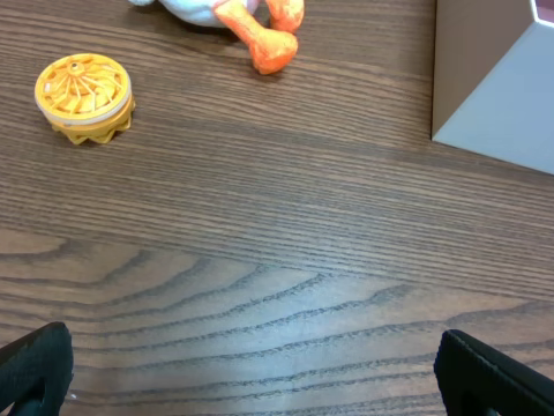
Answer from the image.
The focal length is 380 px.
**Question:** I'm teleoperating. How do I nudge the gripper in its own frame to get to the round yellow toy @ (84, 98)?
**Answer:** Left: 3.6in, up: 1.5in, forward: 5.4in.

